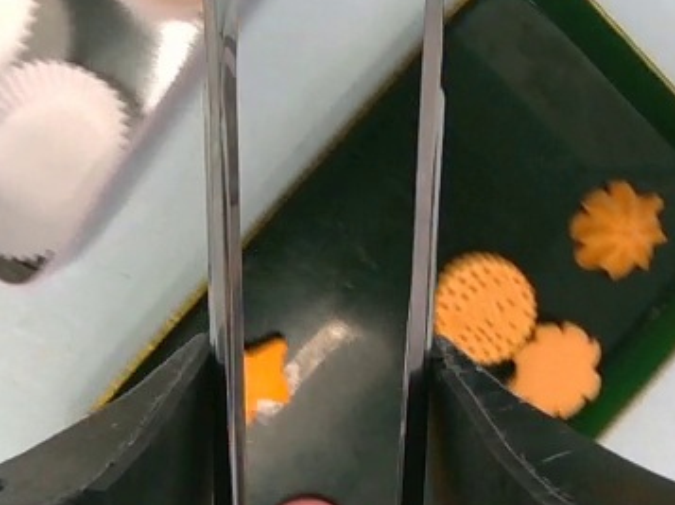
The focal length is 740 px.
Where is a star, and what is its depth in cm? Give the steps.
Pixel: (619, 227)
Endpoints: (576, 212), (657, 247)
Apparent span = sqrt((657 - 576)^2 + (247 - 212)^2) = 88 px
Real span ≈ 4.2 cm
Depth = focal length * real span / apparent span = 740 * 4.2 / 88 = 35.3 cm
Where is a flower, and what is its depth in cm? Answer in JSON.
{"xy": [558, 365], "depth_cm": 33.2}
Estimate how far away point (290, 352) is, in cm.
32.9
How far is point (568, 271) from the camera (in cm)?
34.1
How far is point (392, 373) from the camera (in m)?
0.336
